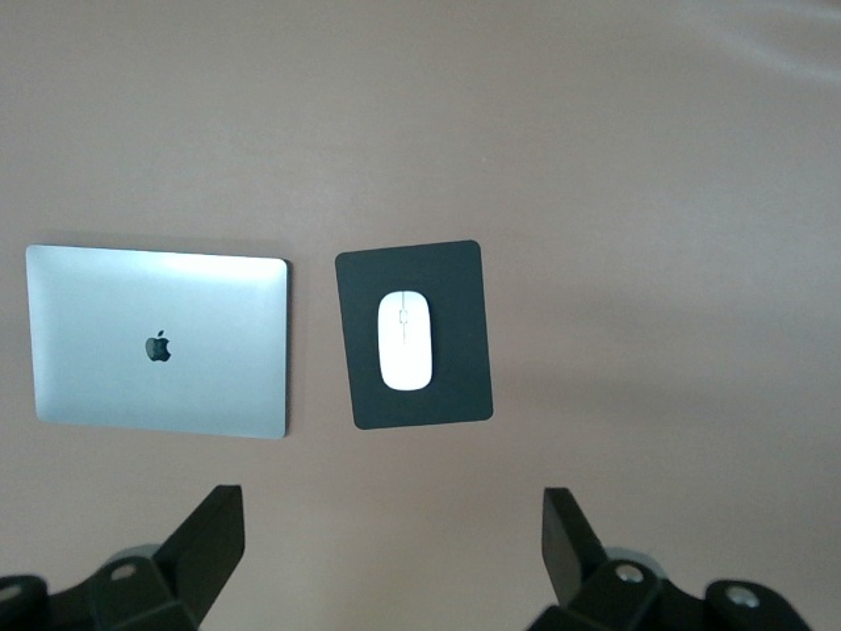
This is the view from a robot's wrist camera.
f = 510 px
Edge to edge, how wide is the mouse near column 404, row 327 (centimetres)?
approx. 5.7 centimetres
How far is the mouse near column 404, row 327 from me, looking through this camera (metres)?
approx. 0.566 metres
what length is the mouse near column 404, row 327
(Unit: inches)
approx. 4.5 inches
